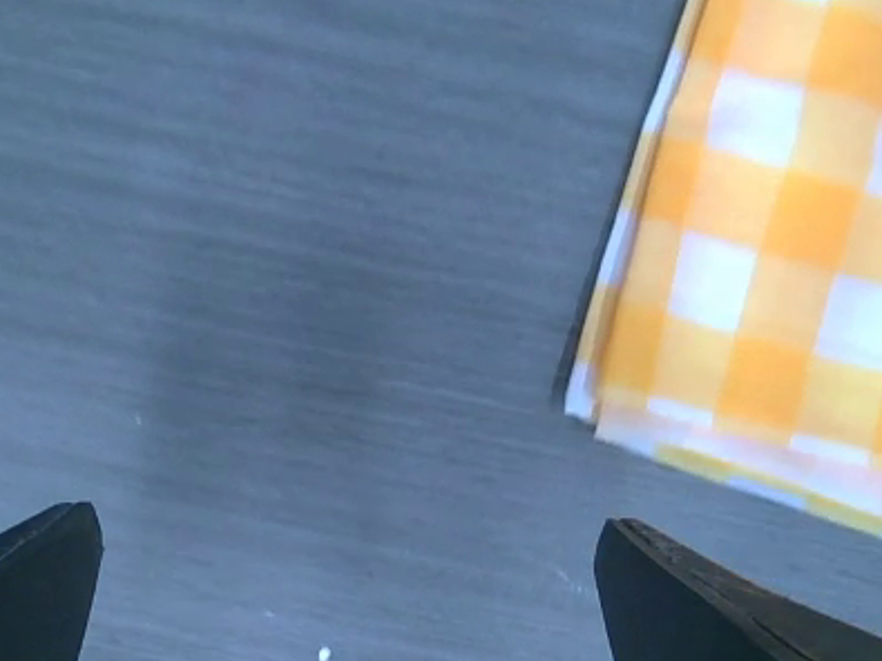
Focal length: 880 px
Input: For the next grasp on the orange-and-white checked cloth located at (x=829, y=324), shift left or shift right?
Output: right
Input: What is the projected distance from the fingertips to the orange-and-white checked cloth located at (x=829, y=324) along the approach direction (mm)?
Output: 118
